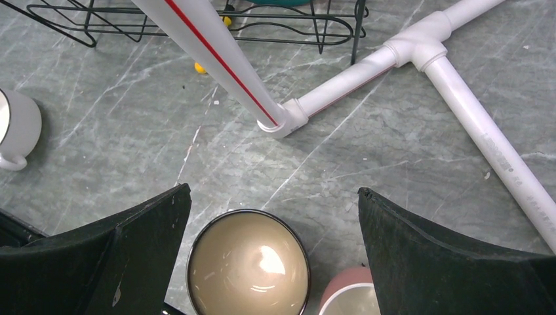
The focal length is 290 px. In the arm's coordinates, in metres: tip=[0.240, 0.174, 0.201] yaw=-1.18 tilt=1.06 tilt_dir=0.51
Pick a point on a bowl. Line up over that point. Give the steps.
Bowl: at (248, 262)
Where the gripper would land: (312, 200)
Error right in the image ≈ -0.075 m
Error up in the image ≈ -0.071 m
Image right, in the arm's axes = (cos(yaw), sin(yaw)) = (cos(-1.18), sin(-1.18)) = (0.381, -0.925)
Image up, in the arm's axes = (-sin(yaw), cos(yaw)) = (0.925, 0.381)
Move = error right × image right + error up × image up = -0.075 × (0.381, -0.925) + (-0.071) × (0.925, 0.381) = (-0.094, 0.042) m
Goal = tip + move = (0.240, 0.174) + (-0.094, 0.042) = (0.146, 0.216) m
Length of the move = √((-0.094)² + 0.042²) = 0.103 m
Lined up already (within 0.02 m)? 0.103 ≥ 0.02, so no
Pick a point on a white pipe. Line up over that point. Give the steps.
White pipe: at (530, 193)
Where the gripper would land: (312, 200)
Error right in the image ≈ 0.214 m
Error up in the image ≈ 0.006 m
Image right, in the arm's axes = (cos(yaw), sin(yaw)) = (cos(-1.18), sin(-1.18)) = (0.381, -0.925)
Image up, in the arm's axes = (-sin(yaw), cos(yaw)) = (0.925, 0.381)
Move = error right × image right + error up × image up = 0.214 × (0.381, -0.925) + 0.006 × (0.925, 0.381) = (0.087, -0.196) m
Goal = tip + move = (0.240, 0.174) + (0.087, -0.196) = (0.327, -0.022) m
Length of the move = √(0.087² + (-0.196)²) = 0.214 m
Lined up already (within 0.02 m)? 0.214 ≥ 0.02, so no
